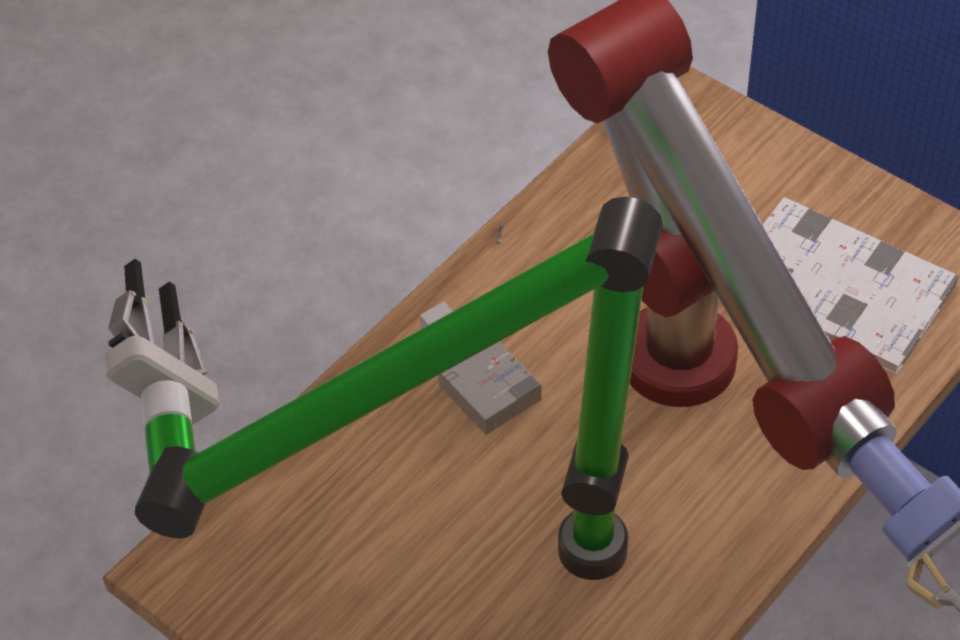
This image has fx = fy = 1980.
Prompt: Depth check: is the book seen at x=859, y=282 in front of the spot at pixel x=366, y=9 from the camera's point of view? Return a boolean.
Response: True

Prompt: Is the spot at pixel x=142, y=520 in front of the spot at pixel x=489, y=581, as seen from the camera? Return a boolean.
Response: True

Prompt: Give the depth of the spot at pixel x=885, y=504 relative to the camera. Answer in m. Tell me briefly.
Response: About 1.93 m from the camera.

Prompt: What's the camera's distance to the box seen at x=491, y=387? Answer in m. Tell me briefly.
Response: About 2.13 m.

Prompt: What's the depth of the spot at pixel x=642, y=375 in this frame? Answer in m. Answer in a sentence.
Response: I'd say 2.13 m.

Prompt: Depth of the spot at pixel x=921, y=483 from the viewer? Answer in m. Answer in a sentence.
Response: The camera is 1.92 m from the spot at pixel x=921, y=483.

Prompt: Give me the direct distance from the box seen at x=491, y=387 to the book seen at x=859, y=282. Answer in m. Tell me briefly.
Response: roughly 0.44 m

